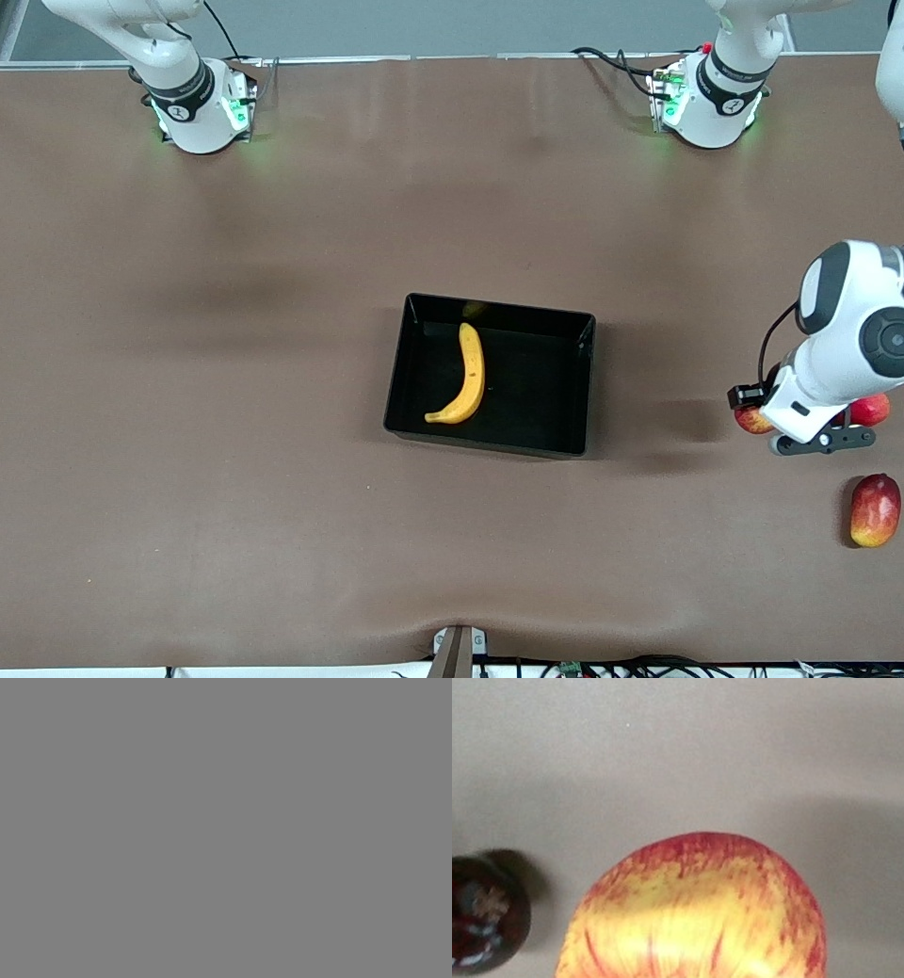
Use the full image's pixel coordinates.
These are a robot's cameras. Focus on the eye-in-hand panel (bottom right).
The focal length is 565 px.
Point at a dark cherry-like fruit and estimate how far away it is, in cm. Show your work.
Pixel: (465, 913)
Edge pixels: (465, 856), (465, 975)
Size in the image = 975 - 856 = 119 px
Physical size ≈ 5.8 cm
Depth = focal length · physical size / size in the image = 565 · 5.8 / 119 = 27.5 cm
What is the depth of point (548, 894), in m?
0.31
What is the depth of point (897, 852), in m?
0.28
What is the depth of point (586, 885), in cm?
30.7
